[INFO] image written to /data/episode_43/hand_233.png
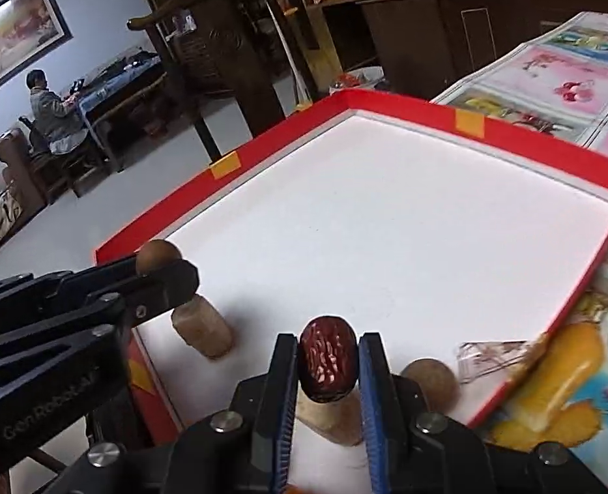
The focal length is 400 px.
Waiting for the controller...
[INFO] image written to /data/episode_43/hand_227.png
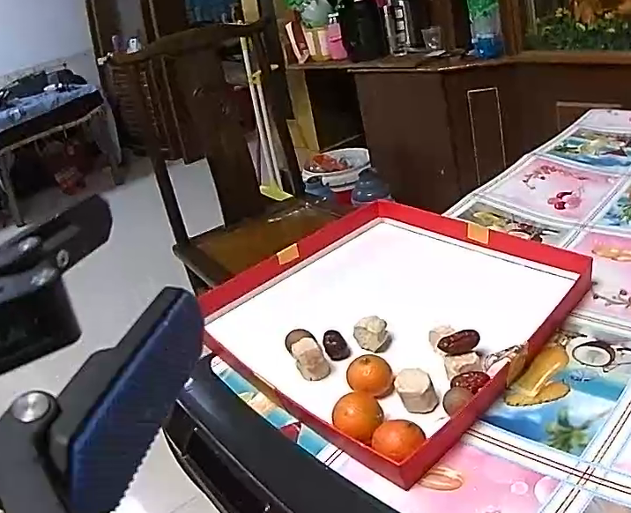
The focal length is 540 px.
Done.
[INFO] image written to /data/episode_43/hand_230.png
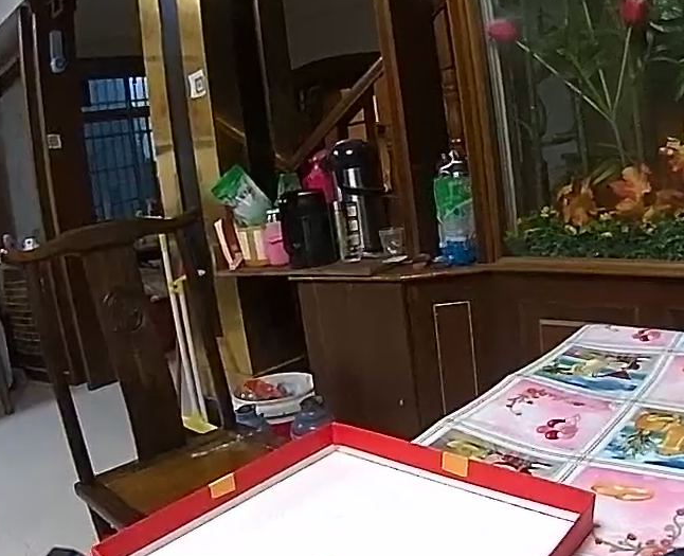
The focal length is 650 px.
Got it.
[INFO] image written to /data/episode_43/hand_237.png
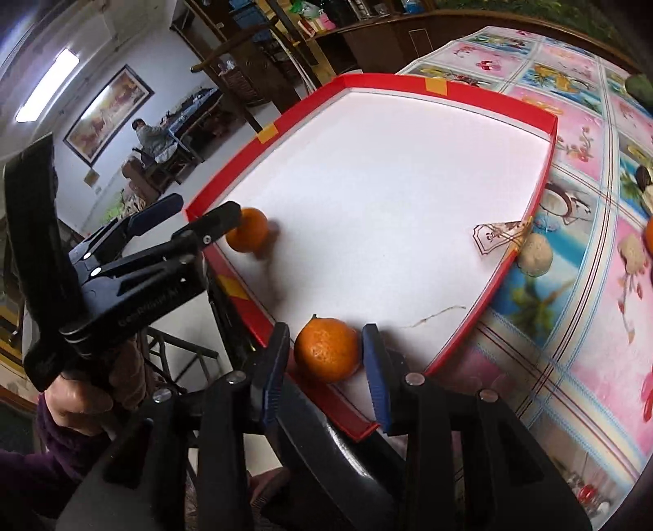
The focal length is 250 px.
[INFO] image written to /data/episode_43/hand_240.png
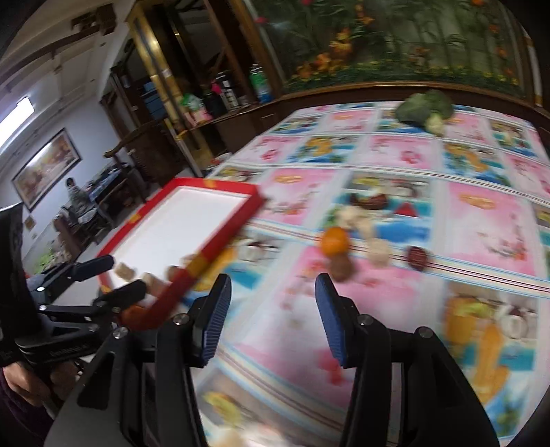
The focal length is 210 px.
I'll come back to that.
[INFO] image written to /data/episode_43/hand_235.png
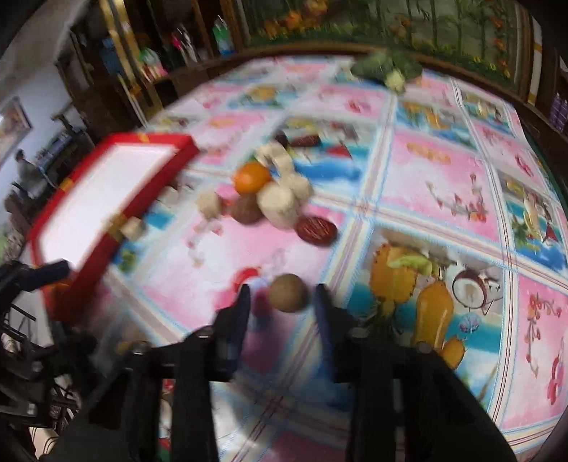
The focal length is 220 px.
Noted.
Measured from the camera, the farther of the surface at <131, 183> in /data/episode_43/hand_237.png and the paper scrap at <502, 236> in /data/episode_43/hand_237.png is the surface at <131, 183> in /data/episode_43/hand_237.png.
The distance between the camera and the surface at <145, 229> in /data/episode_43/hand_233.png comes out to 0.293 m.
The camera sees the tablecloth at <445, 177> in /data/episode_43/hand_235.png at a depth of 0.171 m.
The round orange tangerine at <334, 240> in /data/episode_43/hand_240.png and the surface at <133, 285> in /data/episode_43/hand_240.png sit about 0.173 m from each other.
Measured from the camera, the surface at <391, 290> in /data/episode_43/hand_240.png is 0.151 m away.
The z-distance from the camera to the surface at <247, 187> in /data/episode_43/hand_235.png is 0.168 m.
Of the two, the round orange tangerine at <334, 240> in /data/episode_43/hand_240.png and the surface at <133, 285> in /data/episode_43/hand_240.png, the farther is the round orange tangerine at <334, 240> in /data/episode_43/hand_240.png.
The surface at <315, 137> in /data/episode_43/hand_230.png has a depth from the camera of 2.404 m.
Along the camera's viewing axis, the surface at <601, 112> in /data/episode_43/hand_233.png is 0.257 m out.
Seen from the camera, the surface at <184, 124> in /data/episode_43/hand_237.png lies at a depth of 2.656 m.
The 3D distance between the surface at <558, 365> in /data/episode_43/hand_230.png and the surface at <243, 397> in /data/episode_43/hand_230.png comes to 1.562 m.
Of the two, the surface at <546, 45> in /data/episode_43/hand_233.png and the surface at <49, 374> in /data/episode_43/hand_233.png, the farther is the surface at <546, 45> in /data/episode_43/hand_233.png.
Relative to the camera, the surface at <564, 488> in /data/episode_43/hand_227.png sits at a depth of 0.275 m.
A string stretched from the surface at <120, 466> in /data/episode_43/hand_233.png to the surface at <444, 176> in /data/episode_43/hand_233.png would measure 0.241 m.
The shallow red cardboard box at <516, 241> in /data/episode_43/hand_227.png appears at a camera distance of 0.482 m.
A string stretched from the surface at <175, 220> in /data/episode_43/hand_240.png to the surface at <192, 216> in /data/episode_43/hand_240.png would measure 0.039 m.
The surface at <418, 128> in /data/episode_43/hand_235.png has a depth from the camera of 0.228 m.
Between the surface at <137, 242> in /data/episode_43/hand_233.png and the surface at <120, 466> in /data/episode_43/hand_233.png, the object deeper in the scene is the surface at <137, 242> in /data/episode_43/hand_233.png.
